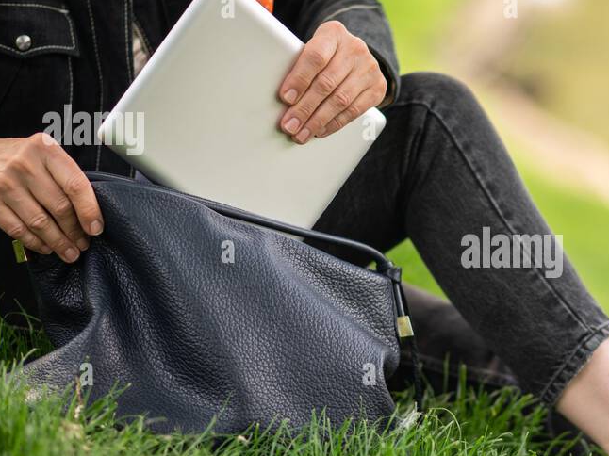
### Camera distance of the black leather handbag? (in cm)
140cm

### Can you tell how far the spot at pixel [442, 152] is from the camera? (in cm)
155cm

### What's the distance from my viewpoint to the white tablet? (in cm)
143cm

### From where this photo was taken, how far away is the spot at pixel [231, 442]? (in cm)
141cm

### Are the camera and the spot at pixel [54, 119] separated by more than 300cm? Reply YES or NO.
NO

